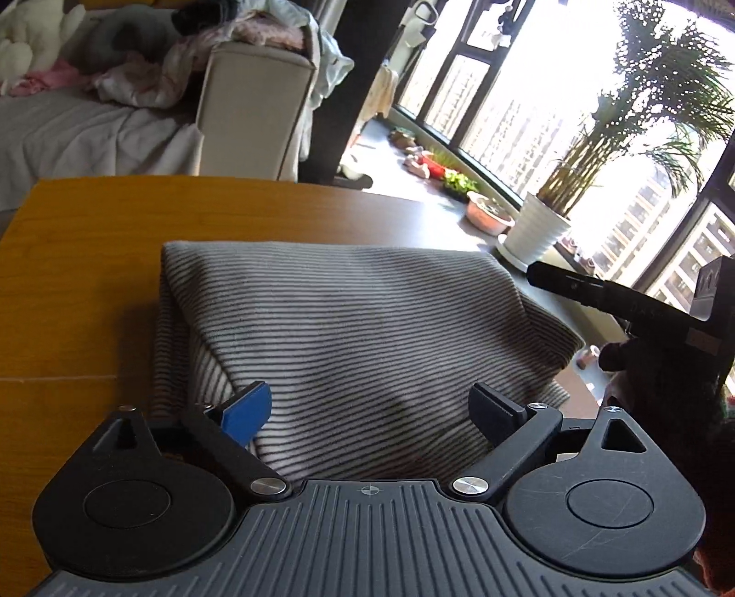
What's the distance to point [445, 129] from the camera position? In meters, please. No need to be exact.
2.9 m
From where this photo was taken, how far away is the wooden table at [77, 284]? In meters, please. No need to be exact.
0.2 m
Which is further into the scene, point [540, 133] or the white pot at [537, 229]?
point [540, 133]
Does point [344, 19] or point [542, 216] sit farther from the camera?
point [542, 216]
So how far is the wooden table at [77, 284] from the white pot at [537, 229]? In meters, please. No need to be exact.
1.9 m
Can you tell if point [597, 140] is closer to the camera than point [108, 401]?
no
